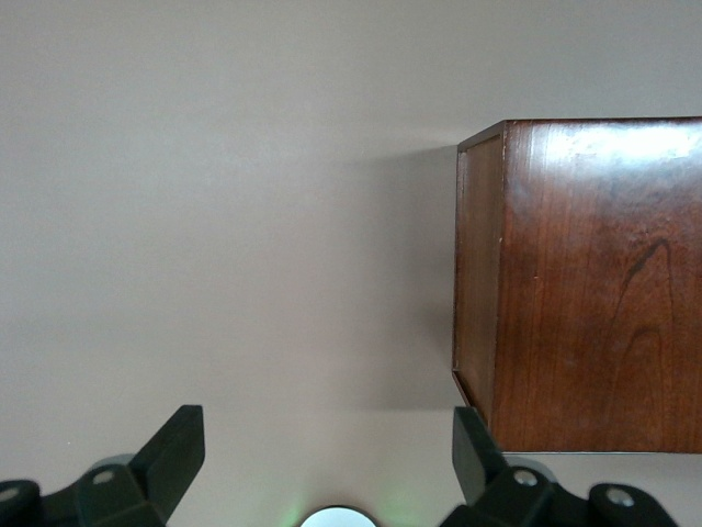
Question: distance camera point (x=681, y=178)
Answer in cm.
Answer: approximately 39.9cm

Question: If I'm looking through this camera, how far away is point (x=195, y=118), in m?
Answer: approximately 0.610m

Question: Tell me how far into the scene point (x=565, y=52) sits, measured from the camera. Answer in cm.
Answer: approximately 57.9cm

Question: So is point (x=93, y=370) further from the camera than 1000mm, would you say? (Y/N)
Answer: N

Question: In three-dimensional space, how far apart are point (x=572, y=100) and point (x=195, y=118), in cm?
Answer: approximately 53.4cm

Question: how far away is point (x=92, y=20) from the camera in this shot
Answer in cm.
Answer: approximately 59.0cm

